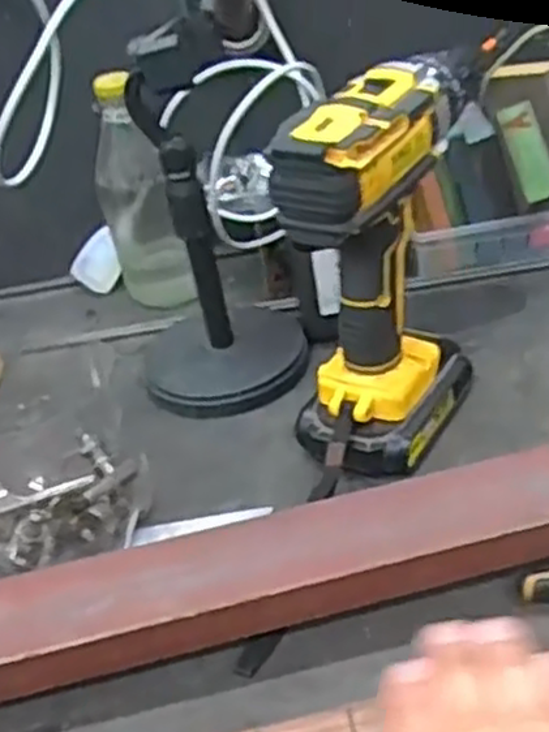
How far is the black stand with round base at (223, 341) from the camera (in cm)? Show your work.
Edge pixels: (200, 7), (228, 414)
Physical span ≈ 24.9 cm
Span in the image = sqrt((228 - 200)^2 + (414 - 7)^2) = 408 px
Focal length ≈ 900 px
Depth = focal length * physical span / span in the image = 900 * 24.9 / 408 = 54.9 cm
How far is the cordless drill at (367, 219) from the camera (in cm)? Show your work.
Edge pixels: (373, 65), (403, 477)
Physical span ≈ 23.7 cm
Span in the image = sqrt((403 - 373)^2 + (477 - 65)^2) = 413 px
Depth = focal length * physical span / span in the image = 900 * 23.7 / 413 = 51.6 cm
